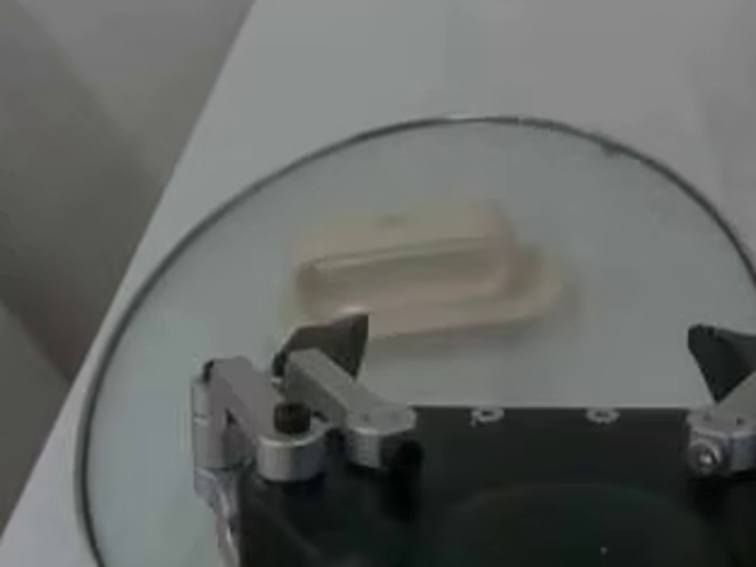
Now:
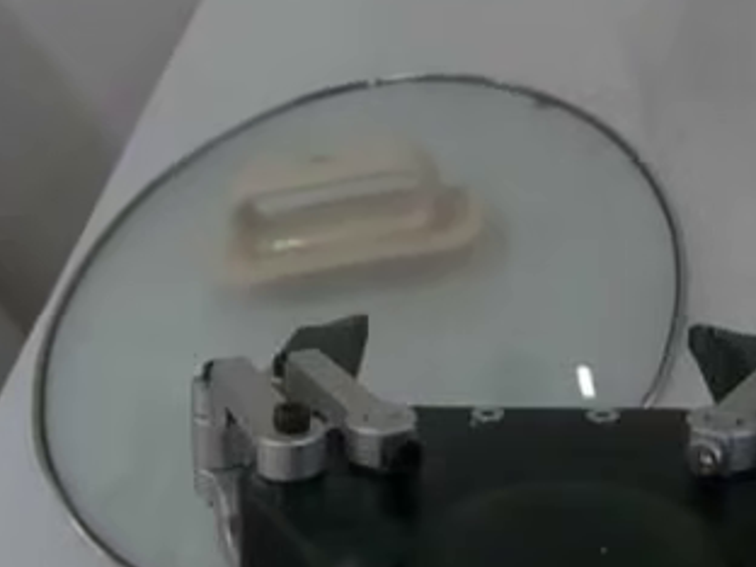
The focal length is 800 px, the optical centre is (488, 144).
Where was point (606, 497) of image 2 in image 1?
on the gripper
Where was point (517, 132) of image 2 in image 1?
[587, 181]
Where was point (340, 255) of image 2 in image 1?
[409, 321]
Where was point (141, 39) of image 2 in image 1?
[181, 60]
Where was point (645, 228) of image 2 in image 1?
[732, 296]
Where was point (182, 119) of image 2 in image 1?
[231, 155]
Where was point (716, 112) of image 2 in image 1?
out of view
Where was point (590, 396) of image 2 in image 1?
hidden
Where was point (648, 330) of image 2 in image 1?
hidden
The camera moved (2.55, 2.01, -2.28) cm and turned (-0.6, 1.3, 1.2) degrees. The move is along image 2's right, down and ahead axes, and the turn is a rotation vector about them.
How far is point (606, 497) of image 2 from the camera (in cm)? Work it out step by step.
In image 1: it moves with the camera, so can't triangulate
Estimated depth: about 13.9 cm
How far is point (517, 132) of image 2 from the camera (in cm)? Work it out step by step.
In image 1: (587, 181)
Lens distortion: small
Corrected for the turn = (587, 181) rotated by (0.6, -1.3, -1.2) degrees = (569, 171)
Shift in x = 569 - 517 = 52 px
Pixels from centre = 569 - 488 = 81 px
Depth = (focal length * move right - pixels from centre * move ahead) / shift = (800 * 2.55 - 81 * (-2.28)) / 52 = (2040 - (-184.68)) / 52 = 2224.68 / 52 = 42.8 cm
